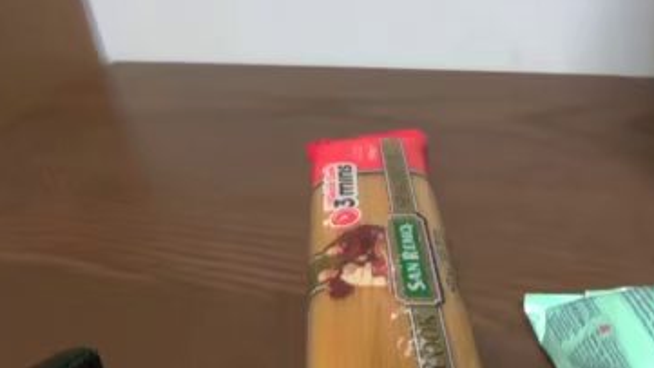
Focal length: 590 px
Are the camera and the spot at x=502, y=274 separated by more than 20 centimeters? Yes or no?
Yes
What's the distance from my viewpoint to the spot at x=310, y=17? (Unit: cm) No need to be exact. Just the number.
64
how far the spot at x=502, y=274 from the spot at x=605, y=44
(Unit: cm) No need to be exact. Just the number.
32
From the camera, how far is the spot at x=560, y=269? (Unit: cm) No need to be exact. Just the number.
35
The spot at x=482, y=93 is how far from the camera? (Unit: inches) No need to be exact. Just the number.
22
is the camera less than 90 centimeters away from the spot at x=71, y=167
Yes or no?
Yes
